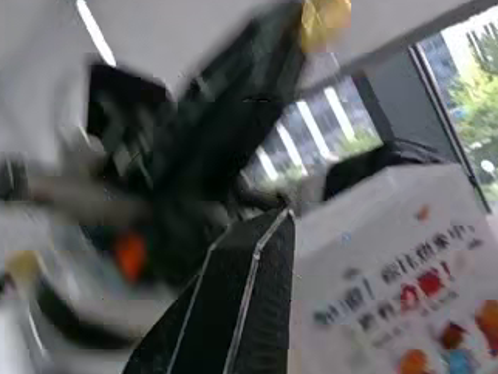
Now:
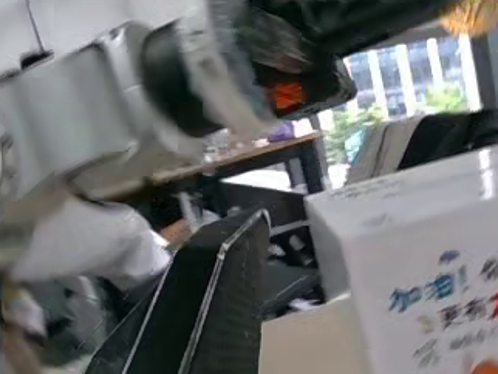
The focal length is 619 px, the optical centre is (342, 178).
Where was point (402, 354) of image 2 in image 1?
[338, 365]
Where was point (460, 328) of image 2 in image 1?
[378, 329]
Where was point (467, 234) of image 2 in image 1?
[362, 250]
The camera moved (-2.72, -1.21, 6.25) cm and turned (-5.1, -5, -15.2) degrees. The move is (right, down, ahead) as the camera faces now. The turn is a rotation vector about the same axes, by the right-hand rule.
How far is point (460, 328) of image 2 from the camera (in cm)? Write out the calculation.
Match in image 1: (378, 329)
Lens distortion: small
With the camera's turn undone = (378, 329) rotated by (5.1, 5, 15.2) degrees = (398, 284)
Disparity in x = 398 - 460 = -62 px
Pixels from centre = 398 - 342 = 56 px
Depth = (focal length * move right - pixels from centre * move ahead) / disparity = (619 * (-2.72) - 56 * 6.25) / (-62) = (-1683.68 - 350) / (-62) = -2033.68 / (-62) = 32.8 cm
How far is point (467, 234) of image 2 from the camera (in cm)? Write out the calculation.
Match in image 1: (362, 250)
Lens distortion: small
With the camera's turn undone = (362, 250) rotated by (5.1, 5, 15.2) degrees = (403, 205)
Disparity in x = 403 - 467 = -64 px
Pixels from centre = 403 - 342 = 61 px
Depth = (focal length * move right - pixels from centre * move ahead) / disparity = (619 * (-2.72) - 61 * 6.25) / (-64) = (-1683.68 - 381.25) / (-64) = -2064.93 / (-64) = 32.3 cm
